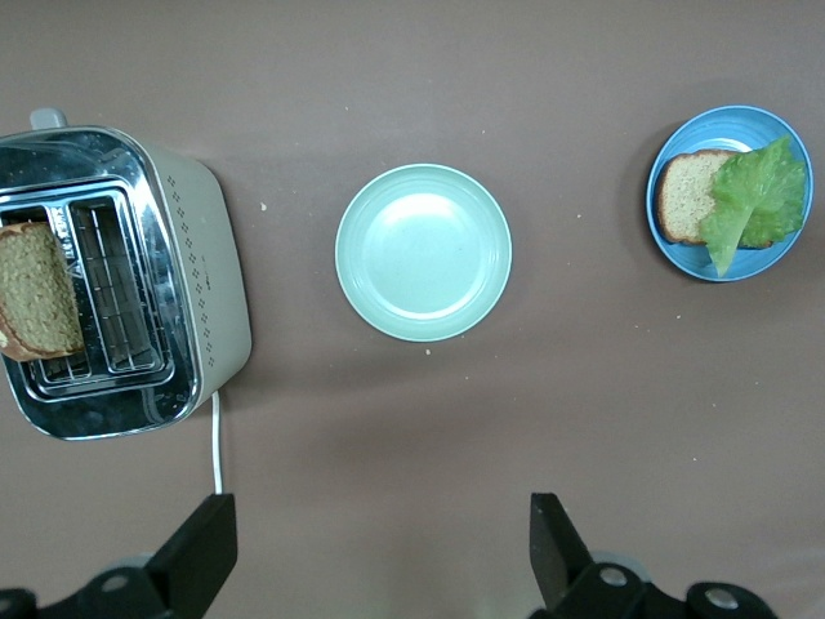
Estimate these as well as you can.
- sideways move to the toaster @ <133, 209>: 21 centimetres left.
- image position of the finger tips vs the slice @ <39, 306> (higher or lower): Lower.
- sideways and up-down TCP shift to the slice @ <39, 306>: 28 centimetres left and 5 centimetres up.
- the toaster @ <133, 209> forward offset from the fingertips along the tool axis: 23 centimetres.
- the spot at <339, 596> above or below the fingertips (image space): Below.
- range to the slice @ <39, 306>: 38 centimetres.
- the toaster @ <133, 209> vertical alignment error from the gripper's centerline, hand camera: 12 centimetres up.
